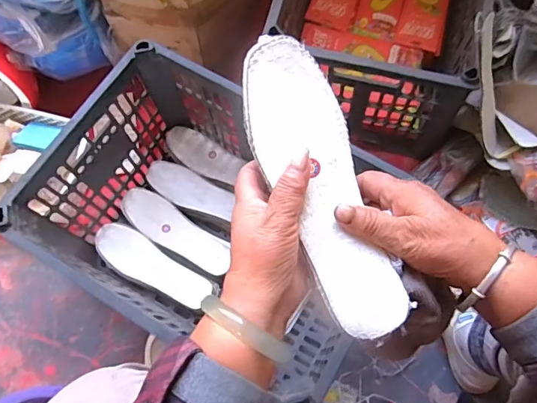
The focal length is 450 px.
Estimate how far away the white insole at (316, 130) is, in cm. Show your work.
Opposite edges: (258, 39), (385, 337)
Actual span ~ 24.6 cm
Span in the image = sqrt((385 - 258)**2 + (337 - 39)**2) = 324 px
Distance = focal length * actual span / span in the image = 450 * 24.6 / 324 = 34.2 cm
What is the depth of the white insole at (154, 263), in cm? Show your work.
Opposite edges: (97, 232), (201, 303)
Actual span ~ 22.4 cm
Span in the image = sqrt((201 - 97)**2 + (303 - 232)**2) = 126 px
Distance = focal length * actual span / span in the image = 450 * 22.4 / 126 = 80.0 cm
